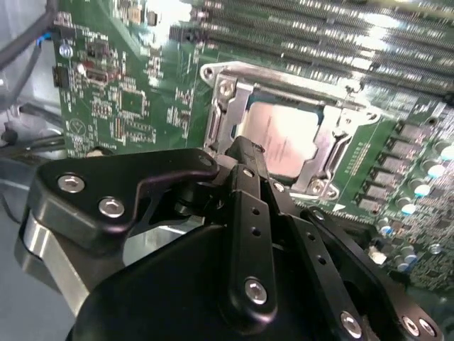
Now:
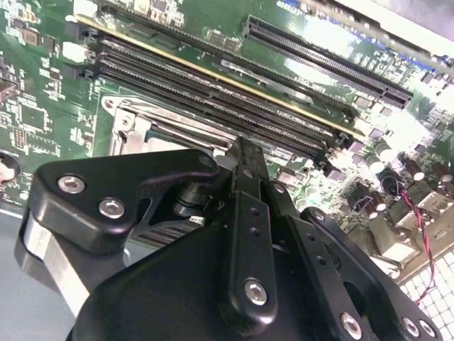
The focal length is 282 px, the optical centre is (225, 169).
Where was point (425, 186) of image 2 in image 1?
out of view
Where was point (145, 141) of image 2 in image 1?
[247, 108]
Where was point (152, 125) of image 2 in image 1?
[255, 88]
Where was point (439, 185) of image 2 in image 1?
out of view
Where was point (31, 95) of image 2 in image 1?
[131, 78]
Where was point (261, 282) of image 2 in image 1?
on the gripper
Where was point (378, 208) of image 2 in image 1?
out of view
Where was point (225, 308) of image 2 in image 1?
on the gripper
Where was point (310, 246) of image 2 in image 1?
on the gripper
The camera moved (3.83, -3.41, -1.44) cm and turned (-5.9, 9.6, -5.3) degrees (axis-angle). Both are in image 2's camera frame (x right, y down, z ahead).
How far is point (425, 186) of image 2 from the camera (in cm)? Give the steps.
Same point in image 1: out of view, so can't triangulate
Depth ~ 17.0 cm
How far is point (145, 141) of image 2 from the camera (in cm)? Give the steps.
Same point in image 1: (247, 108)
Lens distortion: small
Without the rotation = (247, 108) rotated by (5.9, -9.6, 5.3) degrees = (207, 77)
Disparity in y = 77 - 141 = -64 px
Pixels from centre = 77 - 169 = -92 px
Depth = (focal length * move down - pixels from centre * move ahead) / disparity = (282 * (-3.41) - (-92) * (-1.44)) / (-64) = (-961.62 - 132.48) / (-64) = -1094.1 / (-64) = 17.1 cm
